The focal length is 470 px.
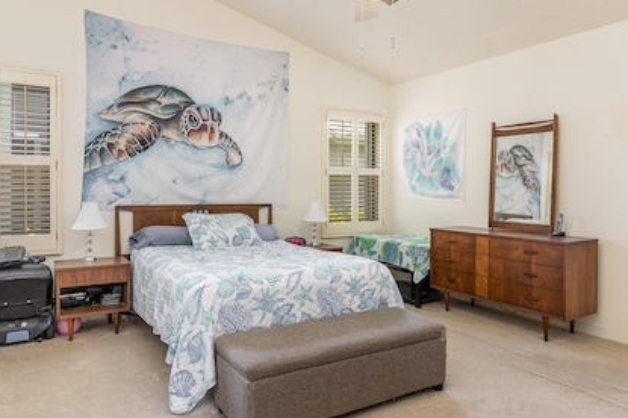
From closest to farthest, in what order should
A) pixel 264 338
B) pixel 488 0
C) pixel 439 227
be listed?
pixel 264 338, pixel 488 0, pixel 439 227

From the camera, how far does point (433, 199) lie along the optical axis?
5.52 metres

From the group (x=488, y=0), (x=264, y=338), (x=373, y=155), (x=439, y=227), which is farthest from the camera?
(x=373, y=155)

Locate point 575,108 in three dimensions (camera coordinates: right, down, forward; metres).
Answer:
(2.26, -0.87, 4.05)

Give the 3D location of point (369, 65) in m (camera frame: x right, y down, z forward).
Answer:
(0.67, -1.71, 5.62)

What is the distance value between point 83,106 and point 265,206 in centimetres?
204

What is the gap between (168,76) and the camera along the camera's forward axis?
4717 mm

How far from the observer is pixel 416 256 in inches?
196

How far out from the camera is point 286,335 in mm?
2631

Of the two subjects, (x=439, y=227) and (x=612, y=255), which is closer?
(x=612, y=255)

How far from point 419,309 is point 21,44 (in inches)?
174

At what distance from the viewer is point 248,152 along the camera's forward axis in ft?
16.9

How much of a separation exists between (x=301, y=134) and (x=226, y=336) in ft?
10.8

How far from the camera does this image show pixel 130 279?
411 centimetres

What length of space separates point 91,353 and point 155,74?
2.63 meters

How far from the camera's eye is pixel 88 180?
4376 millimetres

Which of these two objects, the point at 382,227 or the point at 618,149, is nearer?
the point at 618,149

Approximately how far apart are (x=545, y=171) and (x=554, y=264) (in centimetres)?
94

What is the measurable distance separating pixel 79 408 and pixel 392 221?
4.32 m

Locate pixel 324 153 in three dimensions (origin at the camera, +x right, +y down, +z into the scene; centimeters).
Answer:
(13, -66, 563)

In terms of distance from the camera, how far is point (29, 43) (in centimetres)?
409

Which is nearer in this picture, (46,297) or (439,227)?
(46,297)

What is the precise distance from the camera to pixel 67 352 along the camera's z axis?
360 cm
